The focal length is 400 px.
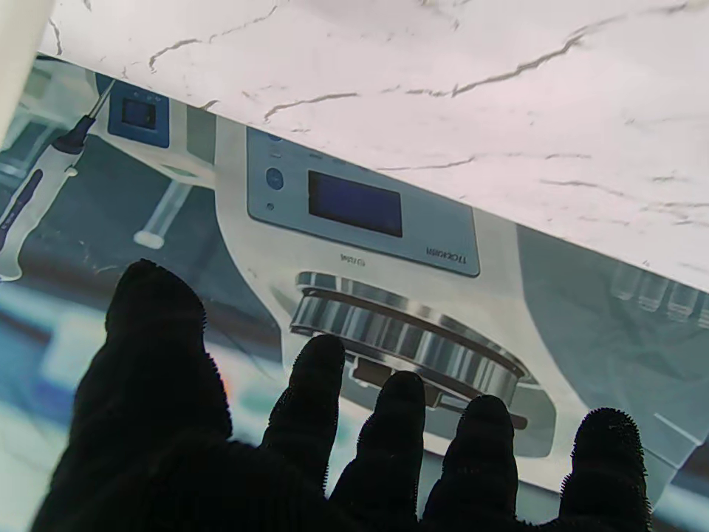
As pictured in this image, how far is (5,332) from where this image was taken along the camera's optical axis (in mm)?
503

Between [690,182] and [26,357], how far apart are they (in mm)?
648

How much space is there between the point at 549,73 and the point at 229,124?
495 millimetres

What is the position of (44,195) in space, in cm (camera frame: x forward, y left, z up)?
(54.1, 40.1, 9.1)

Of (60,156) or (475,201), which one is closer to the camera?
(475,201)

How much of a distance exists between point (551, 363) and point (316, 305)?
0.962 feet

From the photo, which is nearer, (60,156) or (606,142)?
(606,142)

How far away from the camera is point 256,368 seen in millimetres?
486

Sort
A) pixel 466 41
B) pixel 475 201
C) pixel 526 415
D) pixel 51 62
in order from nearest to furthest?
pixel 466 41, pixel 475 201, pixel 526 415, pixel 51 62

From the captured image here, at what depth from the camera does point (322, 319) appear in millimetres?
502

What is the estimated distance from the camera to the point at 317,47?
0.190 metres

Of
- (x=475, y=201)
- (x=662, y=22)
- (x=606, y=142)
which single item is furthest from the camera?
(x=475, y=201)

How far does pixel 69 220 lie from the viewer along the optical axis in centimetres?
53.2

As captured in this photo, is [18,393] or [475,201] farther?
[18,393]

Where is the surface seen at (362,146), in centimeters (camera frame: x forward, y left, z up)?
(29.0, -0.6, 8.5)

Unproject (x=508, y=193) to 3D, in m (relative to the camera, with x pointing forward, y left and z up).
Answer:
(0.268, -0.104, 0.048)

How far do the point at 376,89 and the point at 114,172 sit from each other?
0.472 meters

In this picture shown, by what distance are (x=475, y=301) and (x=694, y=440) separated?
28.9cm

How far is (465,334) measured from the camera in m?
0.487

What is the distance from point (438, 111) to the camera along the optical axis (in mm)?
201

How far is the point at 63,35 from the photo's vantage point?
30.9 centimetres

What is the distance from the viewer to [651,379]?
17.74 inches

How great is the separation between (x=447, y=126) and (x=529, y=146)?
4.3 cm
